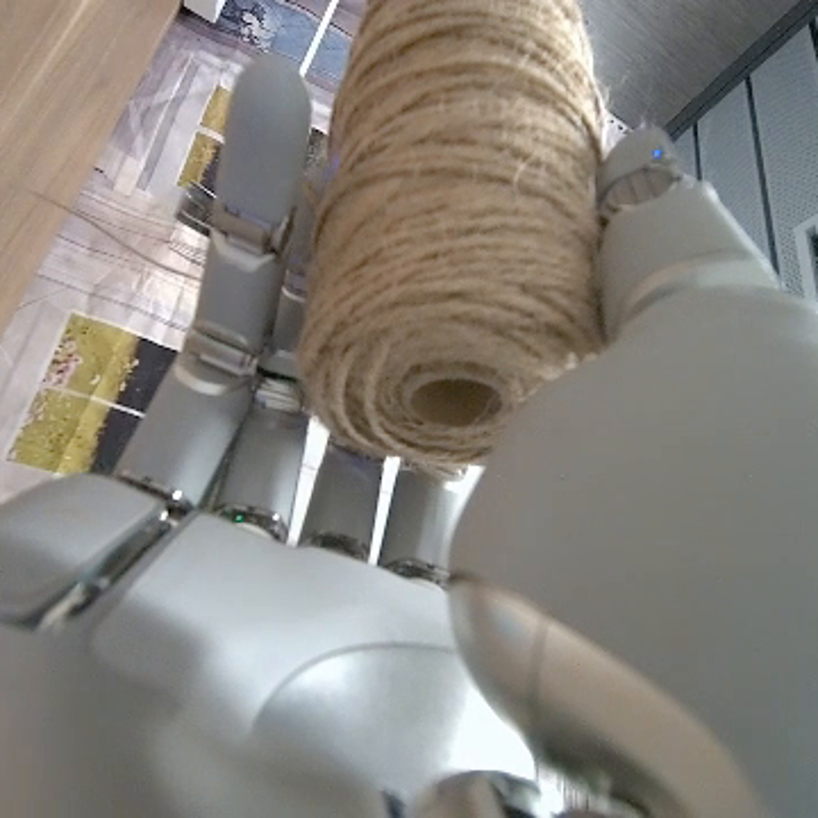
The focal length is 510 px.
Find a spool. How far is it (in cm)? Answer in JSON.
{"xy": [462, 207], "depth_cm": 8.2}
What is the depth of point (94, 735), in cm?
4.8
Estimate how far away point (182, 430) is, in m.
0.096
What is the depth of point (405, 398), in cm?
9.4
